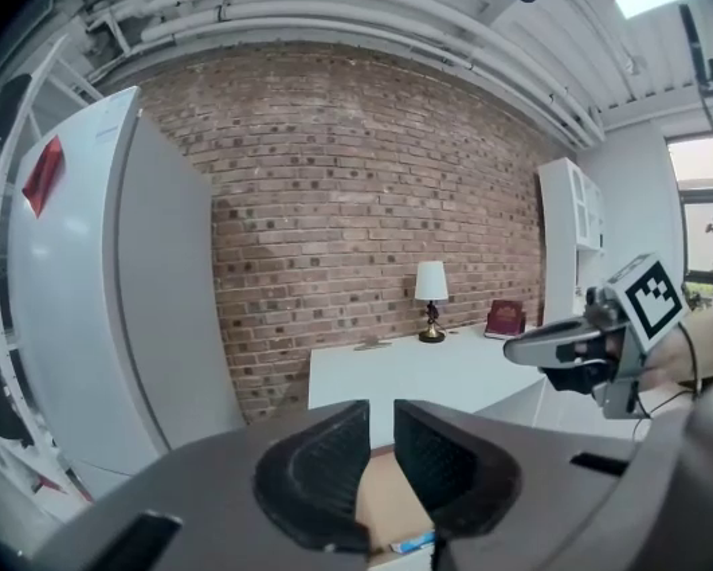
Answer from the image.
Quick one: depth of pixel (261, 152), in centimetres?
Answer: 81.8 cm
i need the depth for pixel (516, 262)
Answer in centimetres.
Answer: 116.7 cm
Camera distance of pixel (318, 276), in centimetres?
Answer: 90.9 cm
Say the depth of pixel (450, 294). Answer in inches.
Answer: 41.7 in
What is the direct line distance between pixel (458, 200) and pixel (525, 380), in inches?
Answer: 38.8 in
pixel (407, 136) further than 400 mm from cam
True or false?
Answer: True
